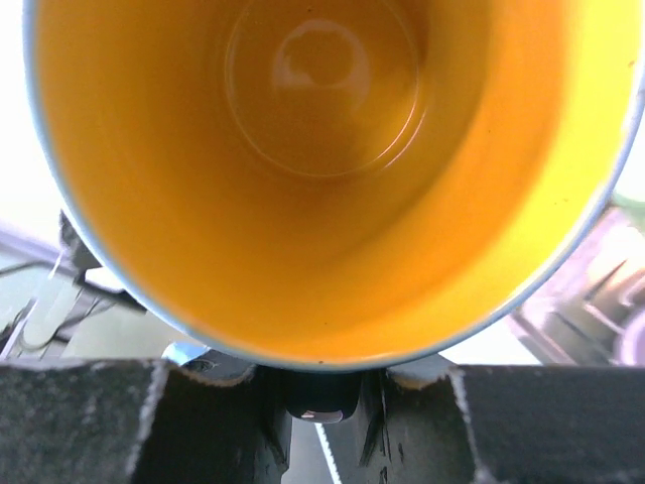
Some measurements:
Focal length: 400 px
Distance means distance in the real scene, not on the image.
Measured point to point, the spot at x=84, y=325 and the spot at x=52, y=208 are 24.7 cm apart.
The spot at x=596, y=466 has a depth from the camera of 2.7 cm.
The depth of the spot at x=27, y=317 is 69.5 cm.
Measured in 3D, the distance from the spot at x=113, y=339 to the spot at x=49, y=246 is 20.7 cm.
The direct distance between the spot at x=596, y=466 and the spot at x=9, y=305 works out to 92.8 cm.
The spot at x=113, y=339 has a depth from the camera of 75.8 cm.
